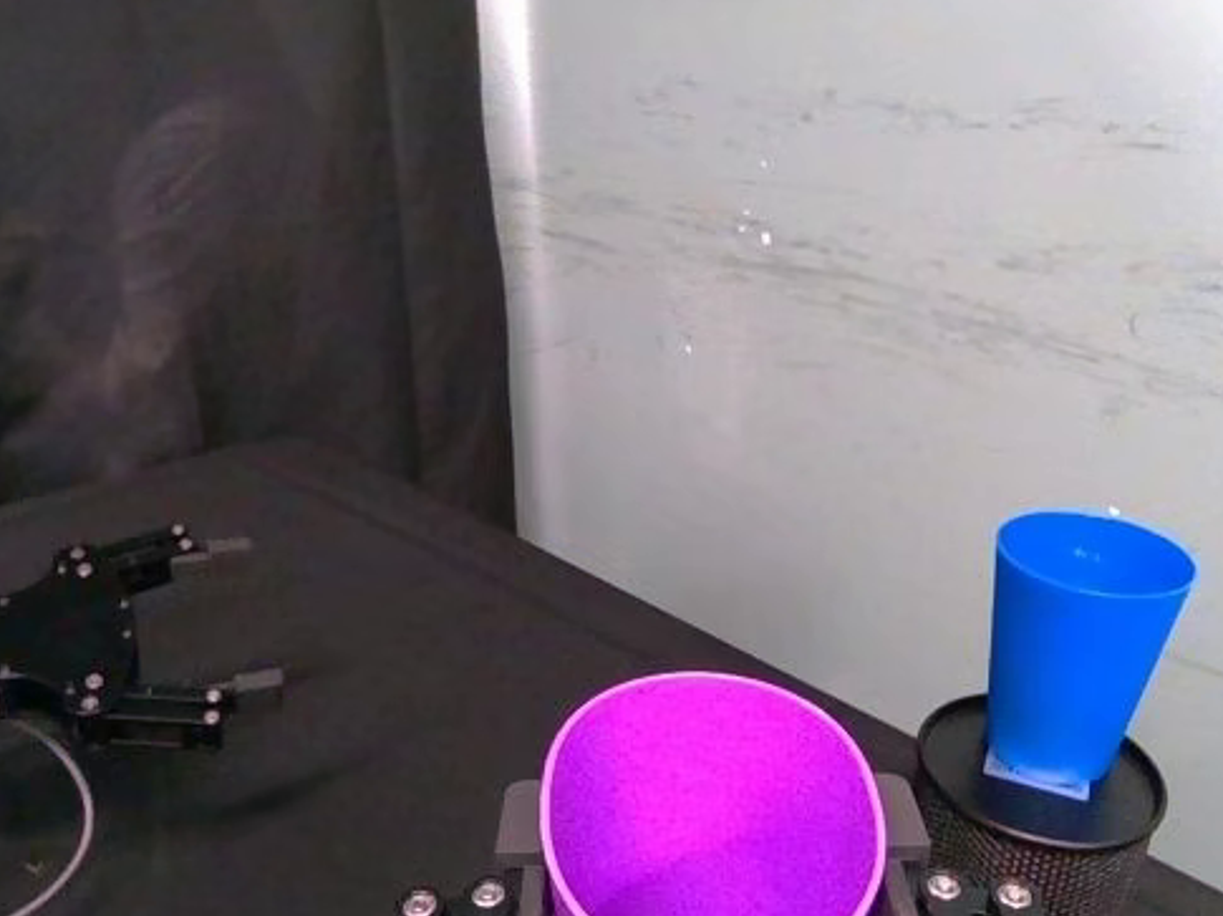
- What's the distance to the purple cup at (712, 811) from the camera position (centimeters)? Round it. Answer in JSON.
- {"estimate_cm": 17}
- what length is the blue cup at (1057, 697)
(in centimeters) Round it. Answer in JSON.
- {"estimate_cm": 10}
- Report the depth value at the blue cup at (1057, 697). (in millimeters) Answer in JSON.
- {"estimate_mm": 329}
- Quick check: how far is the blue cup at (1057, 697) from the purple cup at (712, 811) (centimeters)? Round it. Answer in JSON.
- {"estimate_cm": 20}
